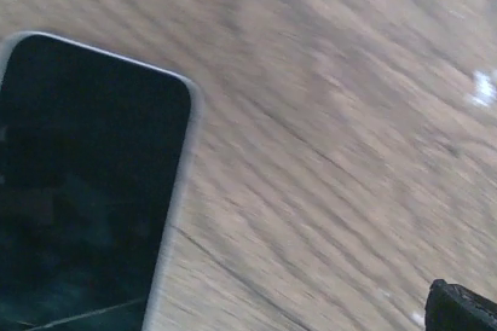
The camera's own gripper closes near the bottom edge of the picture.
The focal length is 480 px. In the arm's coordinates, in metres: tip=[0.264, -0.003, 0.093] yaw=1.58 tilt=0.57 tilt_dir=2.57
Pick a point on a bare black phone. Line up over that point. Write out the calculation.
Bare black phone: at (65, 199)
Where the gripper would land: (130, 249)
Gap right in the picture ≈ -0.022 m
Gap up in the picture ≈ 0.018 m
Picture right, in the arm's axes = (cos(yaw), sin(yaw)) = (cos(1.58), sin(1.58)) = (-0.009, 1.000)
Picture up, in the arm's axes = (-sin(yaw), cos(yaw)) = (-1.000, -0.009)
Move = gap right * picture right + gap up * picture up = -0.022 * (-0.009, 1.000) + 0.018 * (-1.000, -0.009) = (-0.018, -0.022) m
New position = tip + move = (0.264, -0.003) + (-0.018, -0.022) = (0.246, -0.025) m
Distance to move = sqrt((-0.018)^2 + (-0.022)^2) = 0.028 m
Lined up before the move (within 0.02 m)? 0.028 >= 0.02, so no
